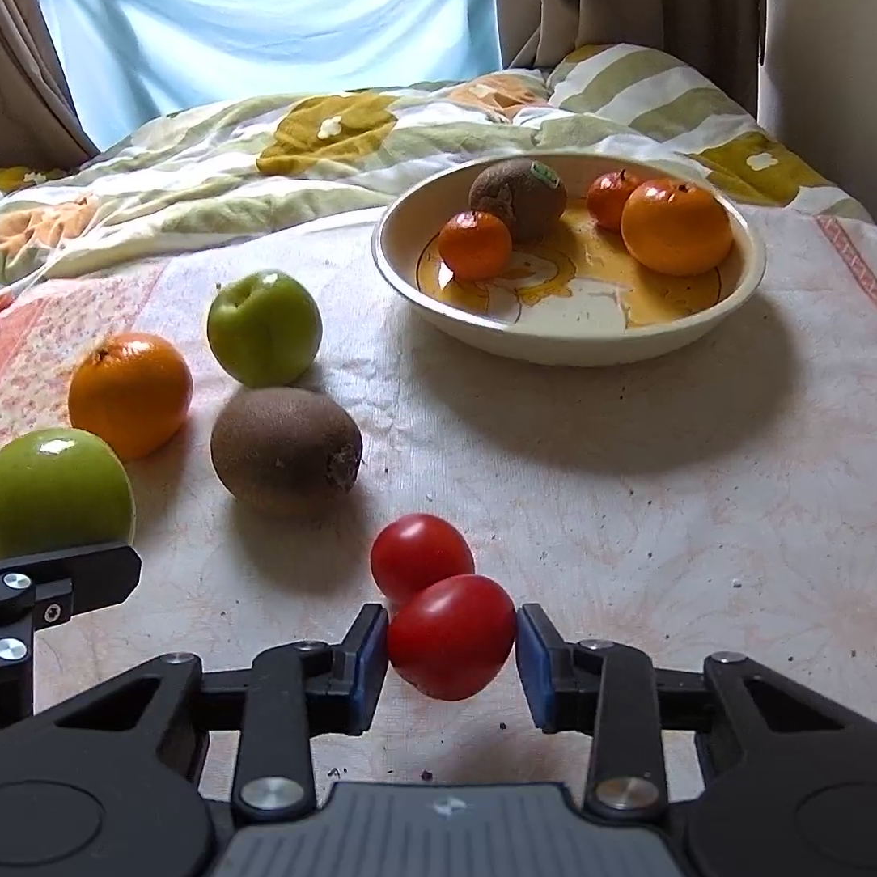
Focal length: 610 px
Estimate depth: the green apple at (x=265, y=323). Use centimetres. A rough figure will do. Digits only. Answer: 25
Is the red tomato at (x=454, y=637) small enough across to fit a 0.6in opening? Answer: No.
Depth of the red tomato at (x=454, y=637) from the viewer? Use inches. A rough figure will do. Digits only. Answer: 5
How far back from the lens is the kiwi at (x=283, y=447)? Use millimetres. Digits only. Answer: 206
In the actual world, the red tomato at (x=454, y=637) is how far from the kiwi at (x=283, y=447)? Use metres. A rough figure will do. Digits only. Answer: 0.11
